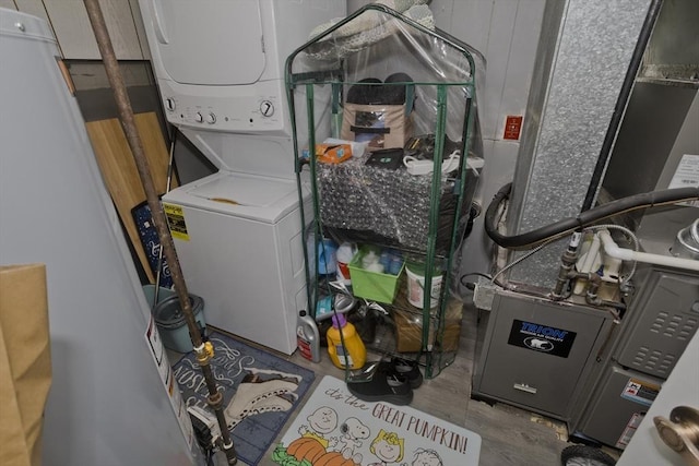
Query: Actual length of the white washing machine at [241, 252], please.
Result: 0.89m
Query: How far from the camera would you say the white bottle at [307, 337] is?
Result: 1.99m
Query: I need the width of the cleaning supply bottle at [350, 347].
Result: 0.17m
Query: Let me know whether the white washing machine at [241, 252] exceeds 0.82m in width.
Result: No
